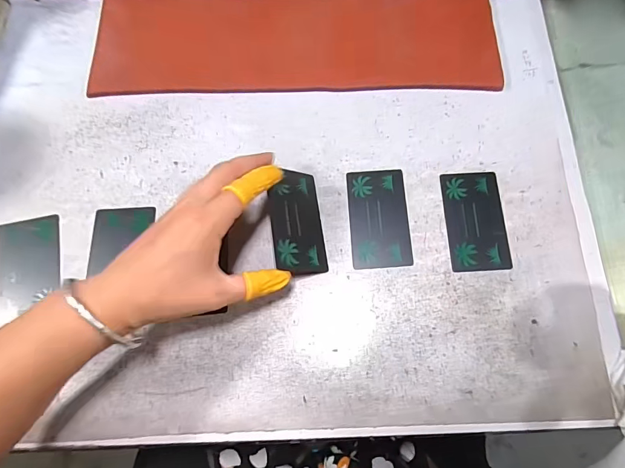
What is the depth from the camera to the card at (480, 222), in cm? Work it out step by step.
Edge pixels: (468, 173), (483, 271)
Real span across the line of sight ≈ 8.3 cm
Span in the image = √((483 − 468)² + (271 − 173)²) = 99 px
Focal length ≈ 390 px
Depth = focal length × real span / span in the image = 390 × 8.3 / 99 = 32.7 cm
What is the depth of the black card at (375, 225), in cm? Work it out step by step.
Edge pixels: (375, 171), (383, 268)
Real span across the line of sight ≈ 8.2 cm
Span in the image = √((383 − 375)² + (268 − 171)²) = 97 px
Depth = focal length × real span / span in the image = 390 × 8.2 / 97 = 33.0 cm
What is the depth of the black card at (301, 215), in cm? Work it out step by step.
Edge pixels: (286, 169), (303, 275)
Real span across the line of sight ≈ 8.5 cm
Span in the image = √((303 − 286)² + (275 − 169)²) = 107 px
Depth = focal length × real span / span in the image = 390 × 8.5 / 107 = 31.0 cm
